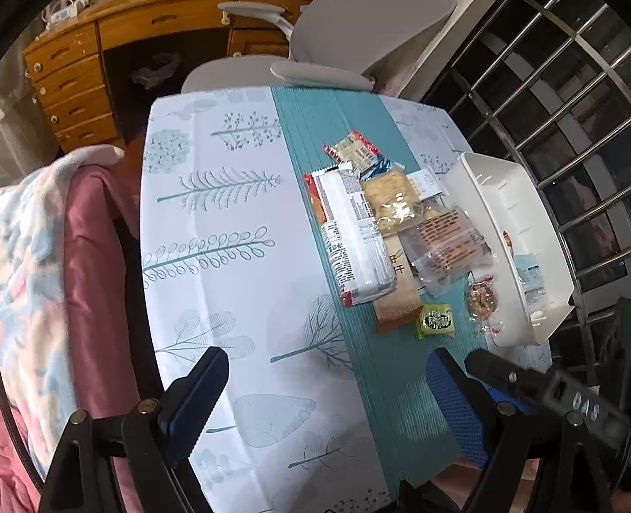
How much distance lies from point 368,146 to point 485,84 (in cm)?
53.7

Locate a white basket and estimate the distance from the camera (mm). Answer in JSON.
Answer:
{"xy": [503, 207], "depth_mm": 498}

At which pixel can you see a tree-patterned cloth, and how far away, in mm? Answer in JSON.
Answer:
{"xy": [220, 252], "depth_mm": 296}

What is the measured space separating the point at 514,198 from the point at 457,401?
1.948 ft

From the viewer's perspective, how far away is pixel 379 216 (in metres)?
0.318

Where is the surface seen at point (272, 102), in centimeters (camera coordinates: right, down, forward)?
(-7.4, -26.4, 41.0)

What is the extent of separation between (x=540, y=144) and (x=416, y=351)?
62.1 centimetres

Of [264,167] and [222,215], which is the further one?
[264,167]

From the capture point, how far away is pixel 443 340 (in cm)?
33.4

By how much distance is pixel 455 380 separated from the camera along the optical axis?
0.081m

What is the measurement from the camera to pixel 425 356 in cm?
31.8

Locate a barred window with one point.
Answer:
(592, 110)

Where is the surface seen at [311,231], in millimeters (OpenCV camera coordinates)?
(-6, -31, 337)

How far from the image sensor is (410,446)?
0.267m

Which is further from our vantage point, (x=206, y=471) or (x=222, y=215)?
(x=222, y=215)

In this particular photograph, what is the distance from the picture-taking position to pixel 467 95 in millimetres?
620

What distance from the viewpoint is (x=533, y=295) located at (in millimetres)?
383

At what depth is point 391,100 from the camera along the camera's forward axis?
51.6 centimetres

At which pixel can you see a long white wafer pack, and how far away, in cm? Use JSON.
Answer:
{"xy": [353, 234], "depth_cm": 29.6}

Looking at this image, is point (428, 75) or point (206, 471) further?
point (428, 75)

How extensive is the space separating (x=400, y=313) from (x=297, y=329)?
123 millimetres

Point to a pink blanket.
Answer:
(25, 287)

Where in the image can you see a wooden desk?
(105, 57)
